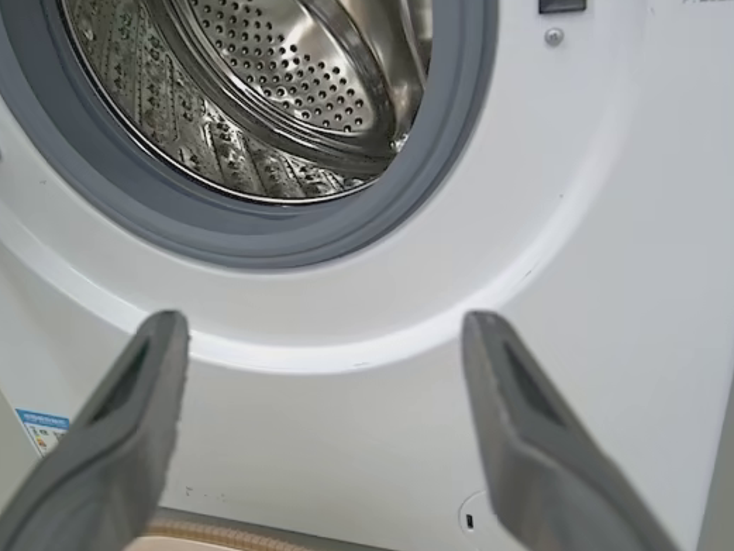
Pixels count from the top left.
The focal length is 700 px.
Q: Determine whether point column 323, row 343 is located at a distance greater than 200 millimeters from the camera.
A: Yes
Q: Which one's further back, point column 623, row 90 or the steel drum seen at column 262, row 4?
A: I think the steel drum seen at column 262, row 4.
Q: Estimate the distance that separates the steel drum seen at column 262, row 4 and point column 328, row 378. I need it in mm.
A: Around 477 millimeters.
Q: Is point column 181, row 519 less than 900 millimeters from the camera?
A: Yes
